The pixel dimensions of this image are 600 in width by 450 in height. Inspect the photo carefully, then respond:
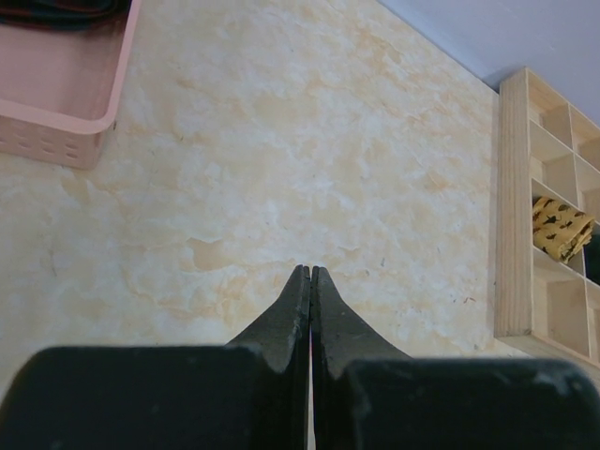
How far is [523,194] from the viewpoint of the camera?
1.745ft

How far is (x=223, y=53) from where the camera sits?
423 mm

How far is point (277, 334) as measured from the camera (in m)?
0.090

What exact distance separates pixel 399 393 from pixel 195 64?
0.423 metres

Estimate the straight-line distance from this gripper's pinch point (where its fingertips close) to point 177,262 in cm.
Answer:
21.2

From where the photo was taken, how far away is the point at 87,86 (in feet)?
1.116

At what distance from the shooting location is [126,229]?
1.060ft

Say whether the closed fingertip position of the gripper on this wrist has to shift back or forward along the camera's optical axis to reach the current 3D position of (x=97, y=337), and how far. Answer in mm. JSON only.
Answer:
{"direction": "forward", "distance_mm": 142}

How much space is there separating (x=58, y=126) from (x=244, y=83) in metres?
0.217

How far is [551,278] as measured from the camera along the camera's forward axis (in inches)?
21.47

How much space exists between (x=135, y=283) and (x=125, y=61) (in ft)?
0.526

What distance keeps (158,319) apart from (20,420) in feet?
0.983

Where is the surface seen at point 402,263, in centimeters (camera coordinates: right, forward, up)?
(11.4, 44.7, -4.3)

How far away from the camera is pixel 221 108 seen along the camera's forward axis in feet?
1.316

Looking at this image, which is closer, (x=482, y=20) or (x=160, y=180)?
(x=160, y=180)

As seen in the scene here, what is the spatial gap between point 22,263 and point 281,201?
0.706ft

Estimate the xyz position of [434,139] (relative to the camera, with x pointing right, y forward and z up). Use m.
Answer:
(0.183, 0.546, 0.117)

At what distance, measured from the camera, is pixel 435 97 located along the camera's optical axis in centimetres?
57.9

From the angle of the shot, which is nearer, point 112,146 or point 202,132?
point 112,146

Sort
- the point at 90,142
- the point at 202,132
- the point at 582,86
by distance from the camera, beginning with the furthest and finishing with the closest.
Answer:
the point at 582,86
the point at 202,132
the point at 90,142

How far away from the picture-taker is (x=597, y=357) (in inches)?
21.99

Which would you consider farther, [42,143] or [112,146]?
[112,146]

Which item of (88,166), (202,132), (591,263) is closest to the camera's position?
(88,166)

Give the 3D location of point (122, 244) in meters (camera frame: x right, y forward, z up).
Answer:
(-0.138, 0.318, -0.015)

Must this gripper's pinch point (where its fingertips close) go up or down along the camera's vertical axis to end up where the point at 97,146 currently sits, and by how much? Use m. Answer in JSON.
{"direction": "up", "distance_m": 0.074}

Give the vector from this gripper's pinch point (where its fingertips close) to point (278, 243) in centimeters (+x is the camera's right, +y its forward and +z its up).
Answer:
(-2.4, 23.4, 0.2)

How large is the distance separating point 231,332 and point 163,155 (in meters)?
0.164
